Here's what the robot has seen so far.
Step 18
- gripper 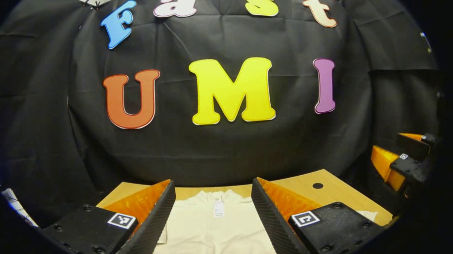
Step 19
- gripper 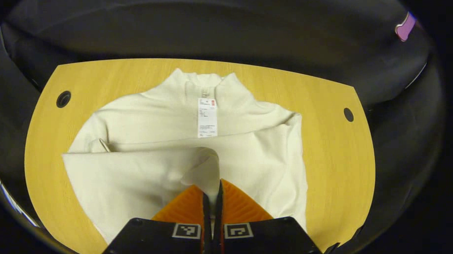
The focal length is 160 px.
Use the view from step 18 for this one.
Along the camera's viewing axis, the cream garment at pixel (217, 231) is 38.5 cm out.
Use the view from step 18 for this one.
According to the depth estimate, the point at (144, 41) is 54.9 cm from the camera.
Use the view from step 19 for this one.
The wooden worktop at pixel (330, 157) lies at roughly 33.0 cm from the camera.
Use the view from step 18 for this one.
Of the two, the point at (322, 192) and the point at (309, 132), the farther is the point at (309, 132).
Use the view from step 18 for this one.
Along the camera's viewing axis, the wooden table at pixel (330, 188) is 52.4 cm out.
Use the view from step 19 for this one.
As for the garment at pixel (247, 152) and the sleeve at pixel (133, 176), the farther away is the garment.
